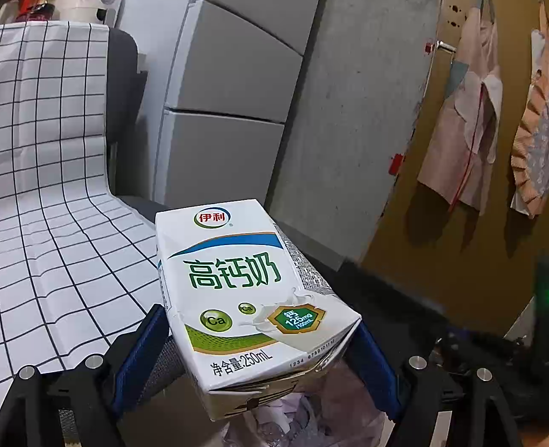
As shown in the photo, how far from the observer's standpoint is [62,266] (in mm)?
217

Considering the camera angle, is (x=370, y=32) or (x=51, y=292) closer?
(x=51, y=292)

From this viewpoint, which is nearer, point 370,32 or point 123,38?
point 123,38

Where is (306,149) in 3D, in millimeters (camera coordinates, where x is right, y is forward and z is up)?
(125, 983, 286)

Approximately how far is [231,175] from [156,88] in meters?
0.340

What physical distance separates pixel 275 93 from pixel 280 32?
206 mm

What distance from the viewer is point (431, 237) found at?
786 mm

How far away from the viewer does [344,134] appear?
895 mm

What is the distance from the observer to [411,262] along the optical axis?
0.841 m

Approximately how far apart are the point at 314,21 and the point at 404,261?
980 millimetres

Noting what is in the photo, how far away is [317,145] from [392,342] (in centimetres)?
94.6

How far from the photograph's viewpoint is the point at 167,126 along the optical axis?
1.666ft

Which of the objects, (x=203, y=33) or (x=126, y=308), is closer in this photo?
(x=126, y=308)

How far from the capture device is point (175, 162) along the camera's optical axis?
1.798ft

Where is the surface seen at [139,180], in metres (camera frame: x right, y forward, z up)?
(-0.344, 0.603, 0.116)

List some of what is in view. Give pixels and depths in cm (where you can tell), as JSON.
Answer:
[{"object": "checked cloth", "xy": [10, 188]}, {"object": "milk carton", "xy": [248, 303], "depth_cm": 9.6}]

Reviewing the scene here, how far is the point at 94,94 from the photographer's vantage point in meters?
0.343

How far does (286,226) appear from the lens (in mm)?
1109
